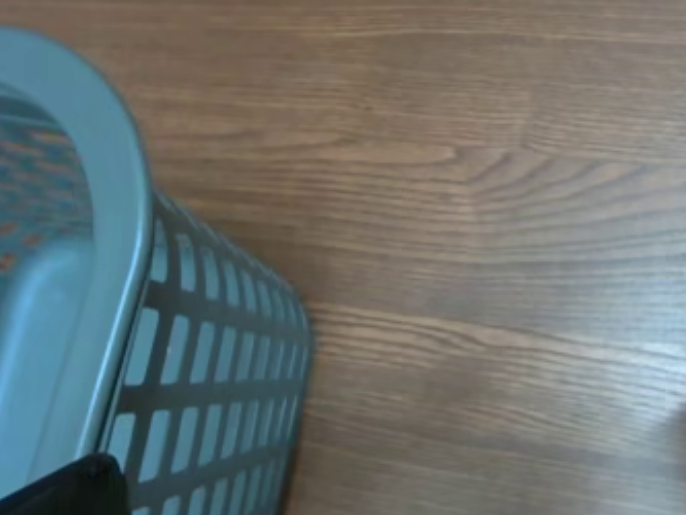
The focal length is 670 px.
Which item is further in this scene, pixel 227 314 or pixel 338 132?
pixel 338 132

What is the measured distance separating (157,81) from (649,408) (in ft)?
1.468

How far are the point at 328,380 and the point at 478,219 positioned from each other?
0.501ft

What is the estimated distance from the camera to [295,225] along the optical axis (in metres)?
0.504

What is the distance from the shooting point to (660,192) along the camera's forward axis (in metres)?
0.420

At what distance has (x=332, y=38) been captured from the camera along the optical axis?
20.67 inches

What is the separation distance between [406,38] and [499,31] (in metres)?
0.070

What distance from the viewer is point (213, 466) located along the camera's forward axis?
33.2 centimetres

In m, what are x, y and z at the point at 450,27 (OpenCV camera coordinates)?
(0.081, -0.172, 0.494)

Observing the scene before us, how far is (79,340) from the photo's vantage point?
20.9cm

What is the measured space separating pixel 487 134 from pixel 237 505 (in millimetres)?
287

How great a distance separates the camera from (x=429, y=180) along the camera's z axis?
476mm

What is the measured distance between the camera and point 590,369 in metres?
0.415

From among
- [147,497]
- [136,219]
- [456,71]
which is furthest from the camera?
[456,71]

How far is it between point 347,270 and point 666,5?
297 mm

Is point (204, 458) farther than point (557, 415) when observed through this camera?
No

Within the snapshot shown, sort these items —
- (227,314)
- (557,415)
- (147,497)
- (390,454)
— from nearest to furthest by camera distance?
(147,497)
(227,314)
(557,415)
(390,454)

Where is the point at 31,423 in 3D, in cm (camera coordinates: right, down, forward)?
(-21.8, 11.9, 52.7)

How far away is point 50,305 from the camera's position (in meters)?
0.543

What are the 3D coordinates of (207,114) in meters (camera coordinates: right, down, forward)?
(-0.102, -0.111, 0.548)

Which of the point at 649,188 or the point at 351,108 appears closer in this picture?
the point at 649,188

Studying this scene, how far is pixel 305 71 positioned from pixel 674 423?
14.45 inches

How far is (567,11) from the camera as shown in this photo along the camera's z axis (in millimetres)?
466
